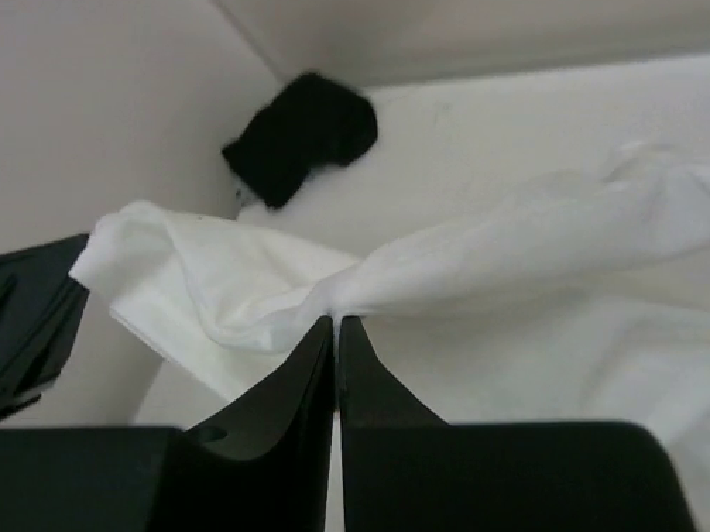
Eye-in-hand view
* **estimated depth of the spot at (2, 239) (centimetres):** 66.7
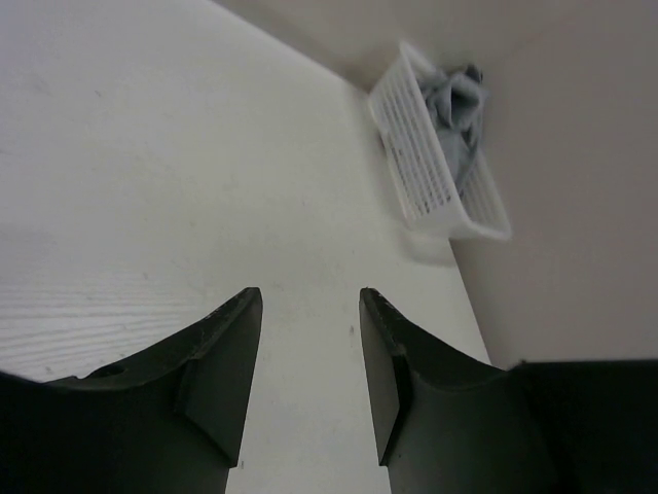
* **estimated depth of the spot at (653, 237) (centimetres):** 62.2
